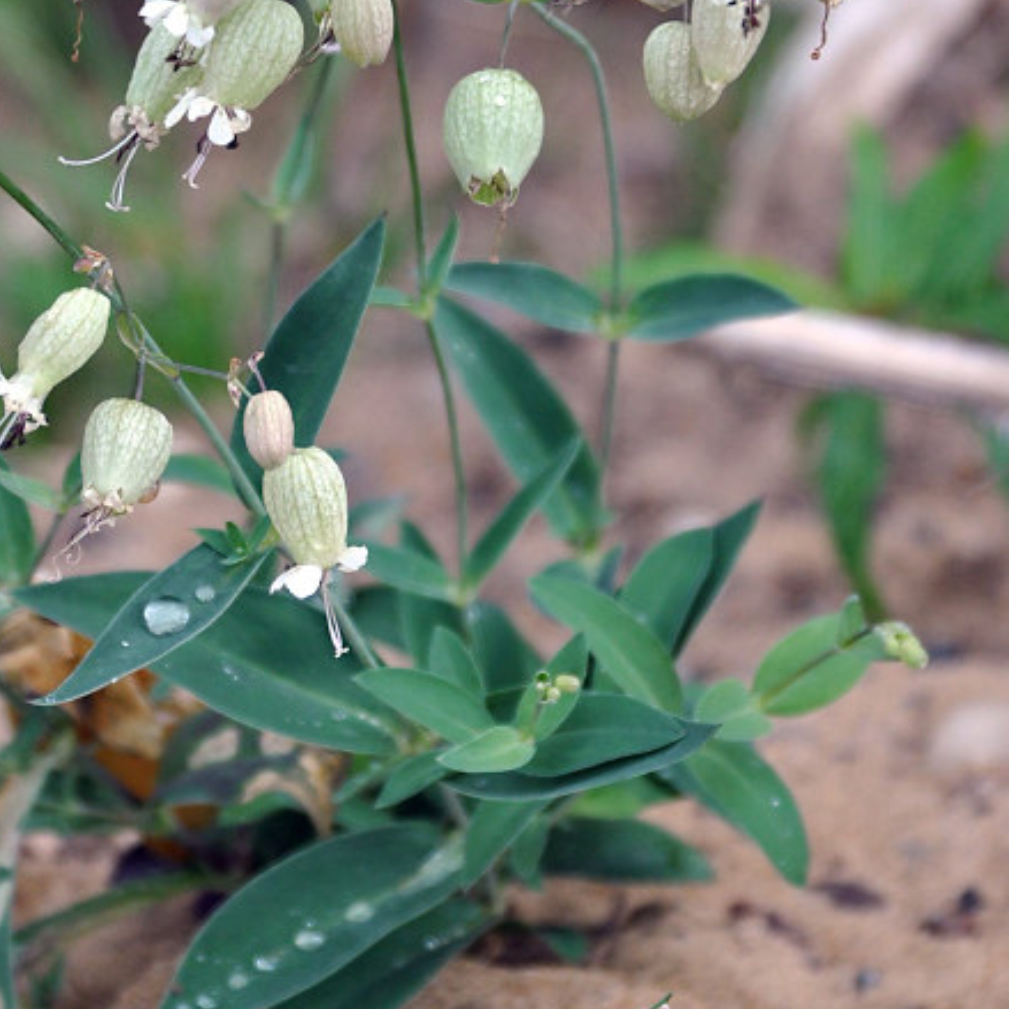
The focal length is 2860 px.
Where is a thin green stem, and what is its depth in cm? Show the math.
Location: (614, 219)
Edge pixels: (578, 31), (605, 467)
Size in pixels = √((605 - 578)² + (467 - 31)²) = 437 px
Physical size ≈ 5.4 cm
Distance = focal length · physical size / size in pixels = 2860 · 5.4 / 437 = 35.3 cm
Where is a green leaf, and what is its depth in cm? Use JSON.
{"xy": [302, 925], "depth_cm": 32.6}
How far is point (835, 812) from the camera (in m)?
0.396
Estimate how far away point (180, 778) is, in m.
0.346
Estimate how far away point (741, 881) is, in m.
0.376
